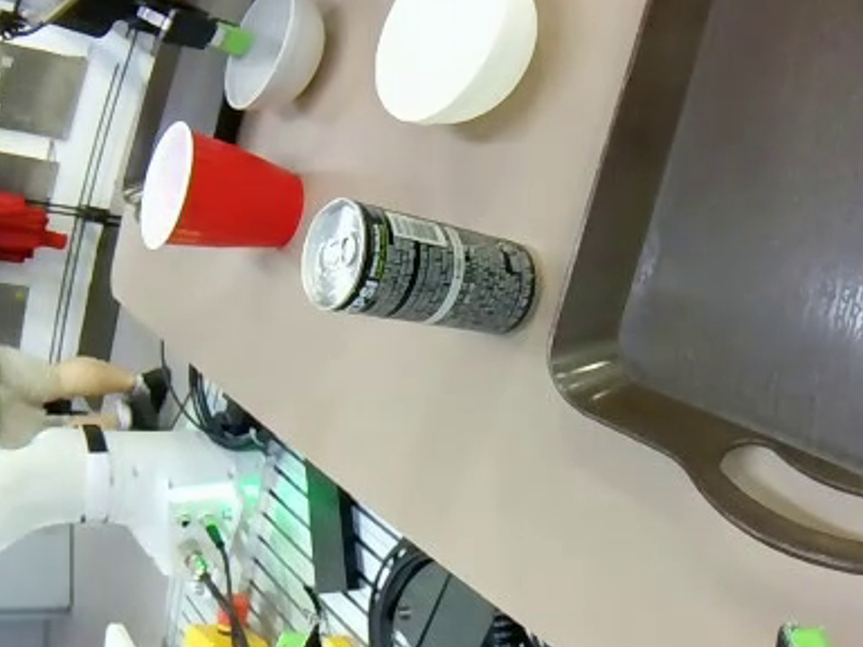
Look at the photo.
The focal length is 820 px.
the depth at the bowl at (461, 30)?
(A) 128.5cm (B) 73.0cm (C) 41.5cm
C
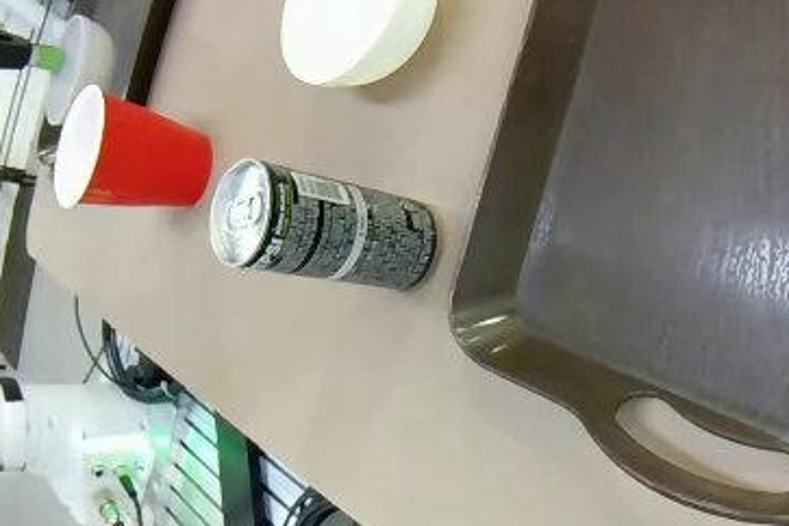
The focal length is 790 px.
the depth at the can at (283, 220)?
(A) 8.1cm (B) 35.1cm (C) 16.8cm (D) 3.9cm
B
